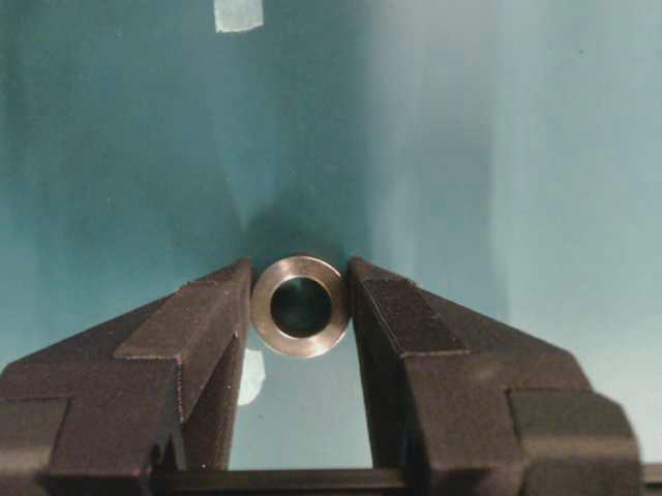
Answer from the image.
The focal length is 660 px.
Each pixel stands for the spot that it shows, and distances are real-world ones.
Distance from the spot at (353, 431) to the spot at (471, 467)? 3.9 inches
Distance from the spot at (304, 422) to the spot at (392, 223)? 2.1 inches
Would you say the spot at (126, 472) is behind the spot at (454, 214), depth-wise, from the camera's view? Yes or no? no
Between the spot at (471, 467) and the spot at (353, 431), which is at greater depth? the spot at (353, 431)
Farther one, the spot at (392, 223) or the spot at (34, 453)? the spot at (392, 223)
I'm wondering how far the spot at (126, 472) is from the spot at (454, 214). 4.2 inches
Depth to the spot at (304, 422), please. 6.3 inches
